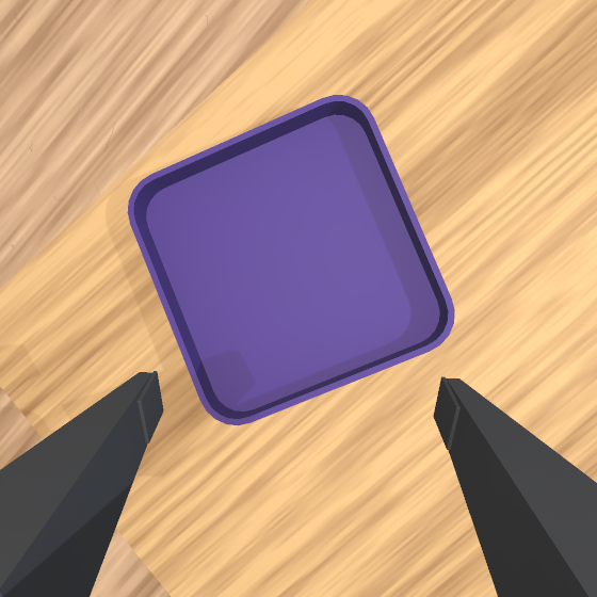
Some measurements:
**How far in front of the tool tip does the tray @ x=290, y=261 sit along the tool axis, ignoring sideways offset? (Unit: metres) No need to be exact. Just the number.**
0.09

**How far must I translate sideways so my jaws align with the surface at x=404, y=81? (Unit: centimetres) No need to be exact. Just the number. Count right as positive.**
5

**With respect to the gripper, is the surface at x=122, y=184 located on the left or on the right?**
left

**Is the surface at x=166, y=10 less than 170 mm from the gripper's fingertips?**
no

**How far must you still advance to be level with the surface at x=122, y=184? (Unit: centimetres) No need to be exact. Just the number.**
12

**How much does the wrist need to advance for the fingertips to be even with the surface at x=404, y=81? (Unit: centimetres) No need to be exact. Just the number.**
14

